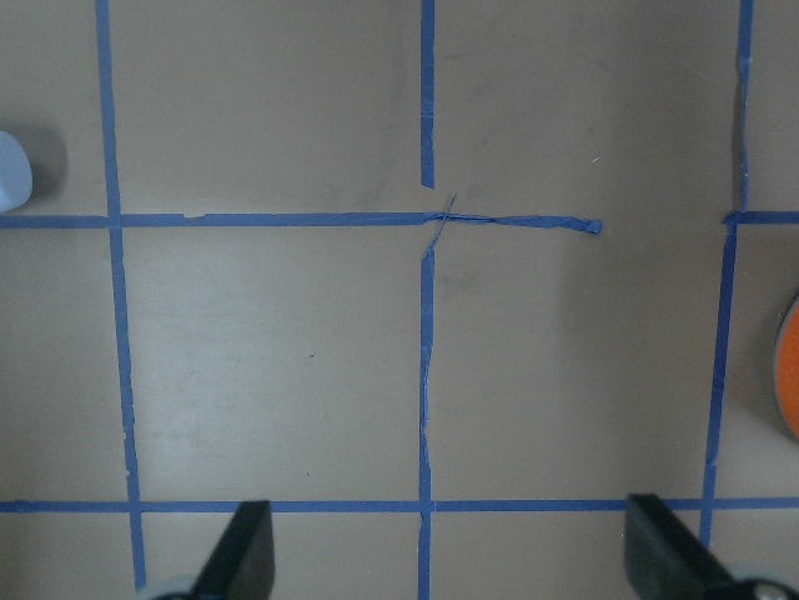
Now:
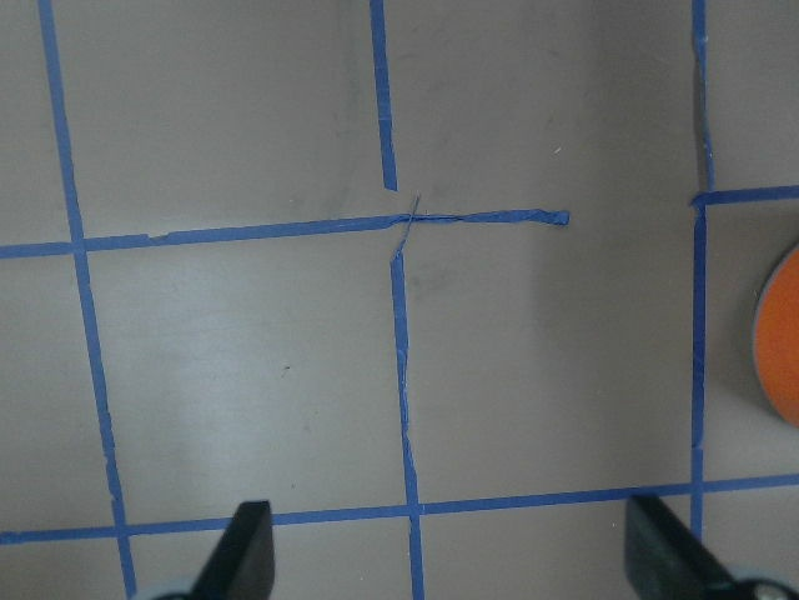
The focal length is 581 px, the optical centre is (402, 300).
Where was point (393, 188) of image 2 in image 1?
[430, 185]
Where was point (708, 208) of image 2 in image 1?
[740, 227]
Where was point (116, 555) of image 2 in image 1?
[127, 531]
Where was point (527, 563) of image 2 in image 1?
[534, 567]
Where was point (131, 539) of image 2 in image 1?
[143, 516]
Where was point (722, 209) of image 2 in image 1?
[753, 229]
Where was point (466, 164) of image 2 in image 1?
[503, 167]
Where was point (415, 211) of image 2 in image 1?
[449, 210]
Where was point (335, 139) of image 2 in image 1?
[376, 133]
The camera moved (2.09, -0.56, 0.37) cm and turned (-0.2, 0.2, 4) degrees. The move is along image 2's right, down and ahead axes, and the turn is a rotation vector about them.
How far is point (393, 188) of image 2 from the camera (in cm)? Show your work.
In image 1: (430, 185)
Lens distortion: small
Corrected for the turn = (430, 185) rotated by (0.2, -0.2, -4) degrees = (420, 181)
Parallax in x = 420 - 393 = 27 px
Pixels from centre = 420 - 402 = 18 px
Depth = (focal length · move right - pixels from centre · move ahead) / parallax = (581 · 2.09 - 18 · 0.37) / 27 = (1214.29 - 6.66) / 27 = 1207.63 / 27 = 44.7 cm
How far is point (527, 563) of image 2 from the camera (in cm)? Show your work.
In image 1: (534, 567)
Lens distortion: small
Corrected for the turn = (534, 567) rotated by (0.2, -0.2, -4) degrees = (550, 555)
Parallax in x = 550 - 527 = 23 px
Pixels from centre = 550 - 402 = 148 px
Depth = (focal length · move right - pixels from centre · move ahead) / parallax = (581 · 2.09 - 148 · 0.37) / 23 = (1214.29 - 54.76) / 23 = 1159.53 / 23 = 50.4 cm
